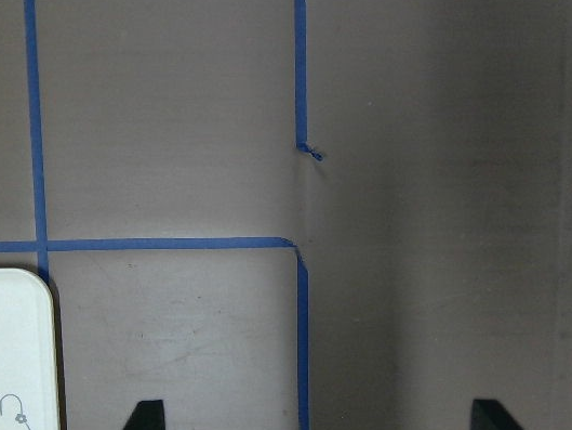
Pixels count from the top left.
**Question:** From this vantage point, how far off is pixel x=517, y=317, in centimeters?
**Answer:** Roughly 47.1 cm.

**Question:** From where this photo was taken, how far away is pixel x=424, y=323, in centimeters?
**Answer:** The depth is 47.1 cm.

**Question:** Estimate the camera's range to pixel x=224, y=360. Give it in centimeters.
**Answer:** Approximately 47.1 cm.

**Question:** What's the spatial distance between pixel x=534, y=245 and pixel x=424, y=323, in centimeters?
**Answer:** My estimate is 12.5 cm.

**Question:** Pixel x=250, y=287 is how far from the camera, in centimeters?
**Answer:** Depth: 46.7 cm.

**Question:** Estimate how far from the lens pixel x=534, y=245 is. Give it in centimeters.
**Answer:** I'd say 46.7 cm.

